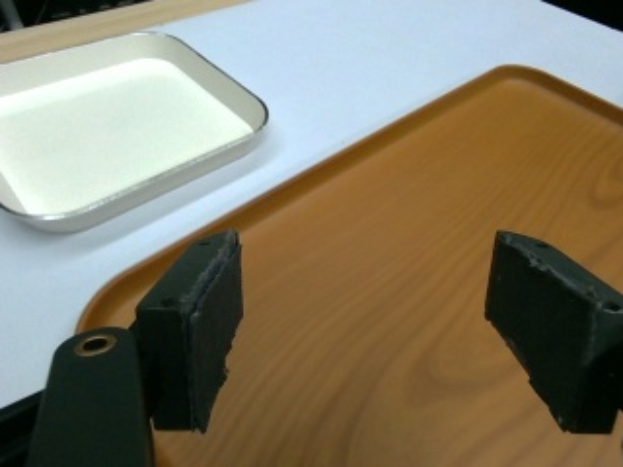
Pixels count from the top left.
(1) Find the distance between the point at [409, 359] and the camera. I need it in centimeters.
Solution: 18.0
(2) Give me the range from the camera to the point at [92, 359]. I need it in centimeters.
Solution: 6.3
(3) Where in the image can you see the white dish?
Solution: [102, 127]
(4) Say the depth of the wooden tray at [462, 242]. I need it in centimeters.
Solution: 22.5
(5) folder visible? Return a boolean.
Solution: False
